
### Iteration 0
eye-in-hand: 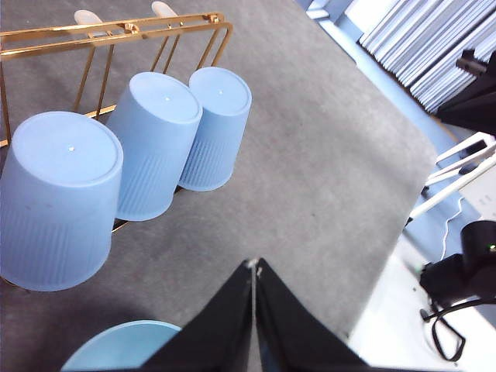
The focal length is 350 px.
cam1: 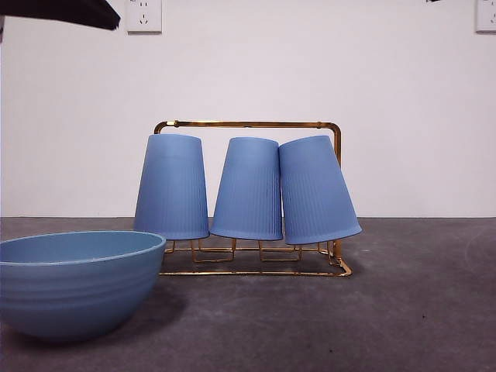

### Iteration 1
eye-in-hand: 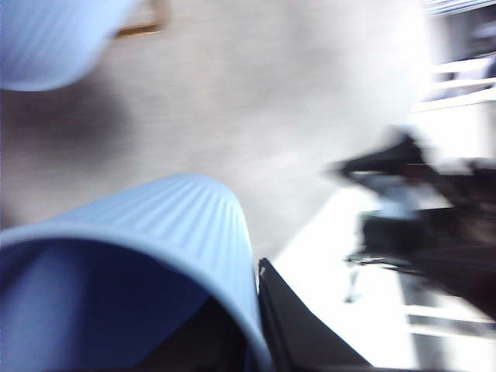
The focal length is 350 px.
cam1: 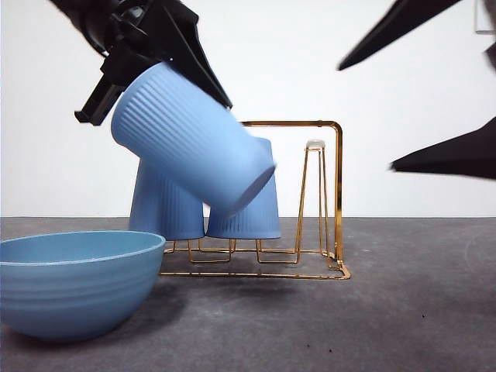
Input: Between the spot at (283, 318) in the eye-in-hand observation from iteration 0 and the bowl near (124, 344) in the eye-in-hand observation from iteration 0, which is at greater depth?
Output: the bowl near (124, 344) in the eye-in-hand observation from iteration 0
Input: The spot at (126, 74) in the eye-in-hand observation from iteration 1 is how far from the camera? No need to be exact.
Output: 10 inches
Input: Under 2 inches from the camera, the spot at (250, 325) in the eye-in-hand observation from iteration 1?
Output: no
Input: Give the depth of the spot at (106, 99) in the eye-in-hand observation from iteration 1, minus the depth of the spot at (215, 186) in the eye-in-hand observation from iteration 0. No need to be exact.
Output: -4 inches
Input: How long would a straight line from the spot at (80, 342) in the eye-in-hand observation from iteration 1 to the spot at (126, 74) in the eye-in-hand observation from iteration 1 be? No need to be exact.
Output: 7 inches
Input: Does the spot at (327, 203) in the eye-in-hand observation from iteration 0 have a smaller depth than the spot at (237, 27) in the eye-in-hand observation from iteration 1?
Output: no
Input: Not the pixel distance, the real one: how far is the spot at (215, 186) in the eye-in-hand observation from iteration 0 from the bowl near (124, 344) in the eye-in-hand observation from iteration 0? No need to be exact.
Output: 6 inches
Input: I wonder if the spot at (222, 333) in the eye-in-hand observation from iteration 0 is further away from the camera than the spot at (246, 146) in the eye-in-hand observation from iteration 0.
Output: no
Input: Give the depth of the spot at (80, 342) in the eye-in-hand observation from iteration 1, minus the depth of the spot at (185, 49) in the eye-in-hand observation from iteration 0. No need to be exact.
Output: -18 inches
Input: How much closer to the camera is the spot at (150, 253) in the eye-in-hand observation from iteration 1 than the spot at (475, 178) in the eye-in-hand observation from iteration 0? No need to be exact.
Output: 68 inches
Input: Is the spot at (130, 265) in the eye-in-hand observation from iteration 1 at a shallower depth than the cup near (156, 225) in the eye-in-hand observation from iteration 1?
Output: no
